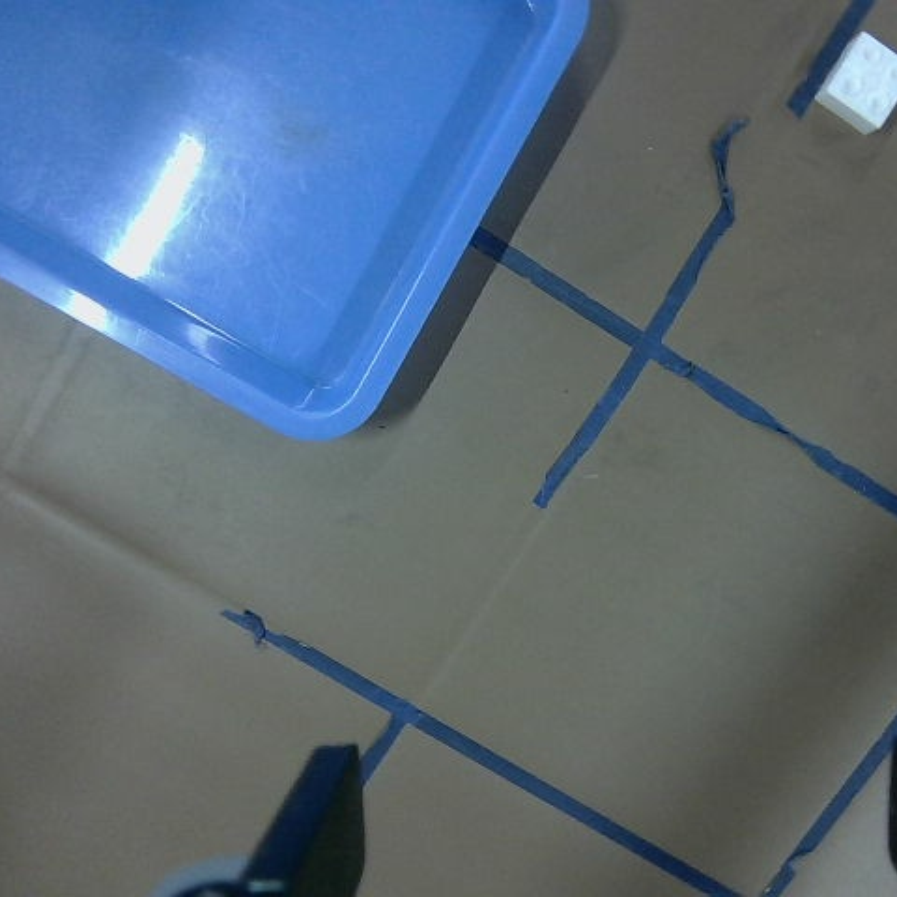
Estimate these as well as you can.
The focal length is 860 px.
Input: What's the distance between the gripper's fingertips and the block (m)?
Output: 0.363 metres, roughly.
